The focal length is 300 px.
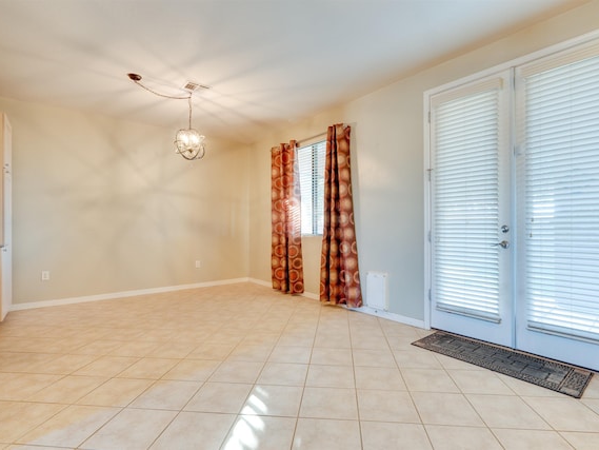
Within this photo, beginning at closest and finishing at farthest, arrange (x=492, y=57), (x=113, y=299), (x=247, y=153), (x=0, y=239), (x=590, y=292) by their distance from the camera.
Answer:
(x=590, y=292) → (x=492, y=57) → (x=0, y=239) → (x=113, y=299) → (x=247, y=153)

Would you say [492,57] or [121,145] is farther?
[121,145]

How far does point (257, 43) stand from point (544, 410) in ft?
10.8

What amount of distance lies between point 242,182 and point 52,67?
3.13 meters

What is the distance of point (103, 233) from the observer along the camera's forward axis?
14.8 feet

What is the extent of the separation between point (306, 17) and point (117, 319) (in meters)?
3.59

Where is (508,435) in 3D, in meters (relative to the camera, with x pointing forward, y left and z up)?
(1.43, -1.04, -1.04)

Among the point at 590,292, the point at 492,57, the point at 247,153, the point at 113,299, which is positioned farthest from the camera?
the point at 247,153

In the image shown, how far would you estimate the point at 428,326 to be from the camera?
2965 millimetres

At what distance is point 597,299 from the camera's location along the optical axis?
199cm

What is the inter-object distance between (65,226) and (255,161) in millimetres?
2996

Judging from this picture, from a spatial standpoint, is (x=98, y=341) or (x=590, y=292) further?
(x=98, y=341)

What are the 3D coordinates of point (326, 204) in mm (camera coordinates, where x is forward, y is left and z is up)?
(3937, -372, 265)

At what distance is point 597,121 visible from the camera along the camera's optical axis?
6.55 ft

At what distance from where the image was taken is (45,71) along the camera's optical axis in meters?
3.18

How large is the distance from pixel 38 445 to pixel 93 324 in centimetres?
210

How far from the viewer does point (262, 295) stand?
4.62 m

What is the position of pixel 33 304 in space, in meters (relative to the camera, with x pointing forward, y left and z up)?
(4.02, 3.40, -1.01)

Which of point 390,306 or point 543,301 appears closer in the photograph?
point 543,301

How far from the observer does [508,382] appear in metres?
1.93

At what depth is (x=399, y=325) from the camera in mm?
3149

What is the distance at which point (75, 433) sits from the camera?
156 cm

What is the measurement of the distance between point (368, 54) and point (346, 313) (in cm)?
280
